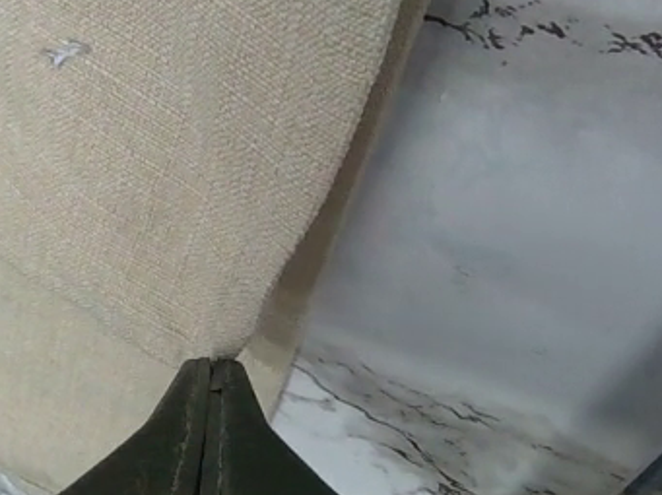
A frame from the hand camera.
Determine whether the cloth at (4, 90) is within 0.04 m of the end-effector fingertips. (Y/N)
N.

